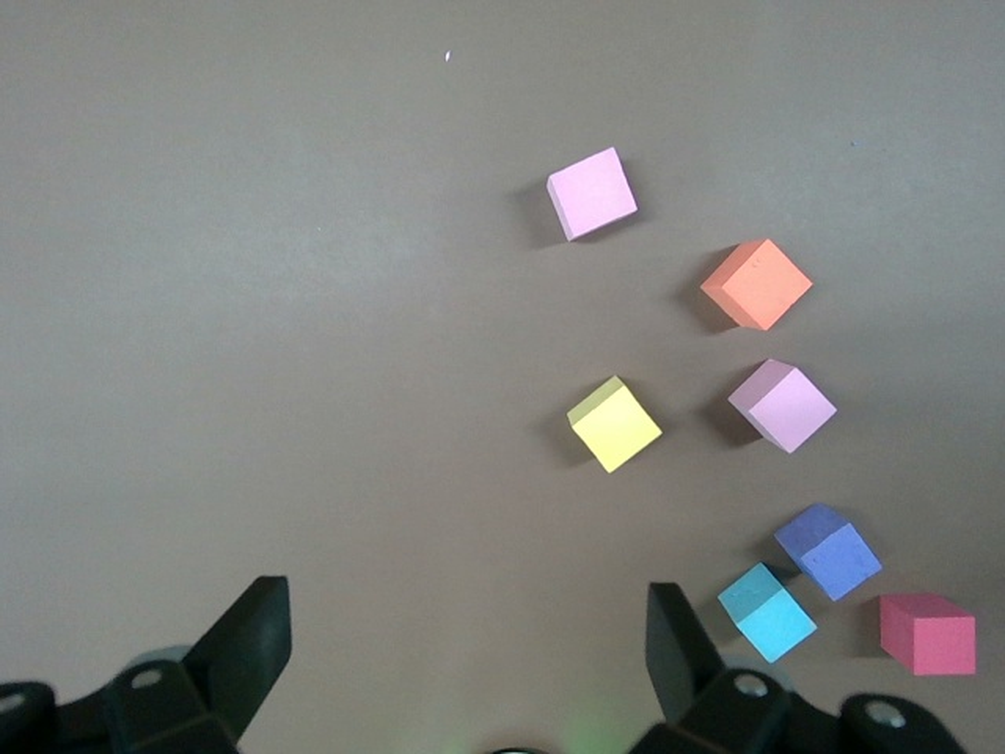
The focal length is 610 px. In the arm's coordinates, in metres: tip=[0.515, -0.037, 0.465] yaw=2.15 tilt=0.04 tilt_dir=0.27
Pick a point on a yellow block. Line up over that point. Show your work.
Yellow block: at (616, 428)
Going straight down, the gripper lands at: (504, 385)
Offset right in the image: about 0.106 m
Offset up in the image: about -0.035 m
Image right, in the arm's axes = (cos(yaw), sin(yaw)) = (cos(2.15), sin(2.15)) = (-0.547, 0.837)
Image up, in the arm's axes = (-sin(yaw), cos(yaw)) = (-0.837, -0.547)
Move = offset right * image right + offset up * image up = 0.106 * (-0.547, 0.837) + (-0.035) * (-0.837, -0.547) = (-0.029, 0.108) m
Goal = tip + move = (0.515, -0.037) + (-0.029, 0.108) = (0.486, 0.071) m
Length of the move = sqrt((-0.029)^2 + 0.108^2) = 0.112 m
Lined up before the move (within 0.02 m)? 0.112 >= 0.02, so no
